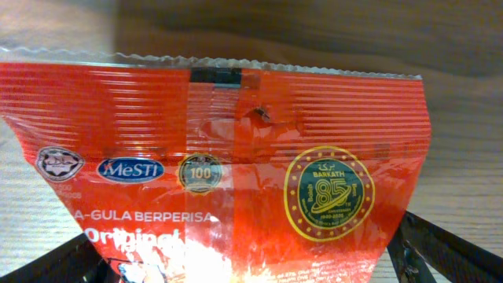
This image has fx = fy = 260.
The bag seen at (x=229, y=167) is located 39 millimeters from the end effector's fingertips.
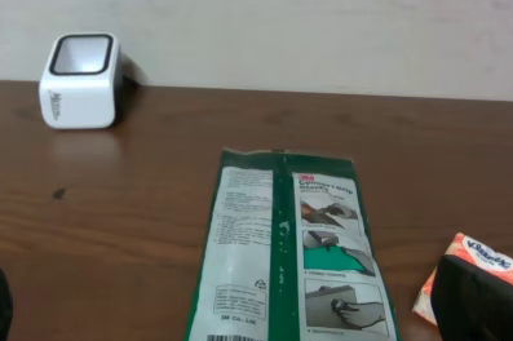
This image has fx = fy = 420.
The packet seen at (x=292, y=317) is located 196 millimeters from the end effector's fingertips.
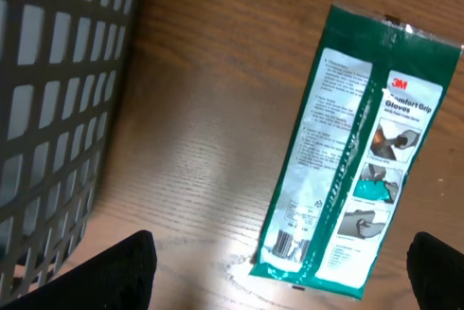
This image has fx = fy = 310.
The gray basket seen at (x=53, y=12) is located 153 millimeters from the end effector's fingertips.
